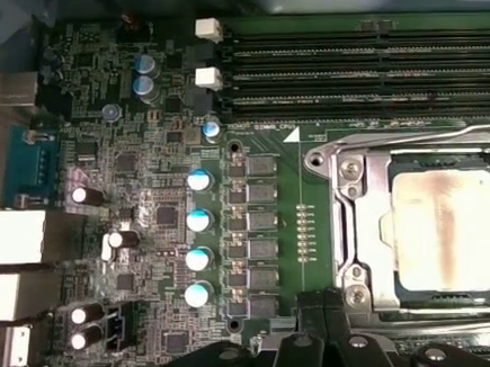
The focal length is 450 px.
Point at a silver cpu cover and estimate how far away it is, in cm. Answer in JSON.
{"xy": [445, 232], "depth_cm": 16.2}
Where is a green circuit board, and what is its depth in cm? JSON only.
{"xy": [140, 157], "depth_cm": 17.6}
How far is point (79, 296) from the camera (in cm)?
16.4
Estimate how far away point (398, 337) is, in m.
0.159
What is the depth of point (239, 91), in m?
0.177
